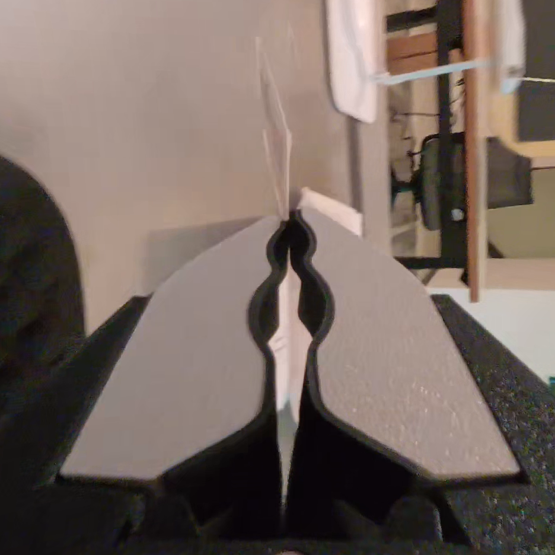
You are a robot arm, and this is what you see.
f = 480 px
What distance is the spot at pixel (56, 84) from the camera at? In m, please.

roughly 0.179 m

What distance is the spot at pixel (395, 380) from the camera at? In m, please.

roughly 0.077 m

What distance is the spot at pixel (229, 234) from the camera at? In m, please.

roughly 0.291 m

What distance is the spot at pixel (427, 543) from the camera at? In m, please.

roughly 0.057 m

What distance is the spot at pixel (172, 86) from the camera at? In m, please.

roughly 0.240 m

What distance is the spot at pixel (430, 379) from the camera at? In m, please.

roughly 0.077 m

